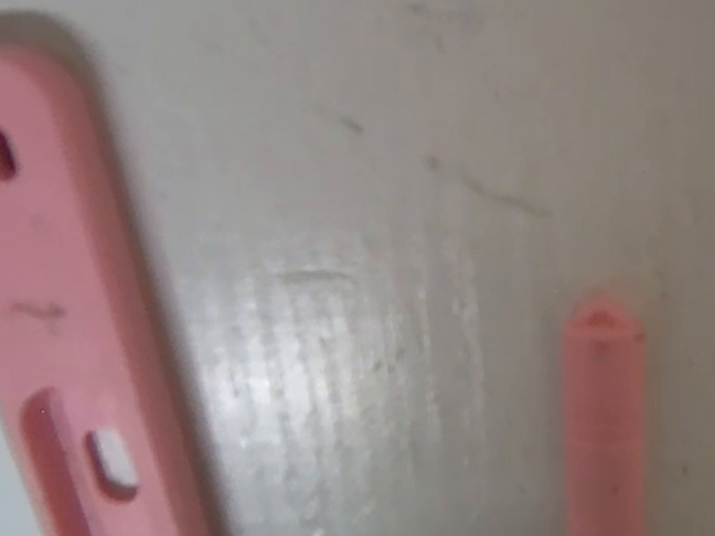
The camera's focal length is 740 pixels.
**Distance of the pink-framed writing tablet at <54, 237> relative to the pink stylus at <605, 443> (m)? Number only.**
0.061

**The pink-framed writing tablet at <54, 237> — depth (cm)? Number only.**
8.7

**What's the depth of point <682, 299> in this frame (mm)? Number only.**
75

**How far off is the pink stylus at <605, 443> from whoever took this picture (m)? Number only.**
0.081

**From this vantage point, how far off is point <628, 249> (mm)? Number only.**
75

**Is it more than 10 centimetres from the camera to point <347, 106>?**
No.

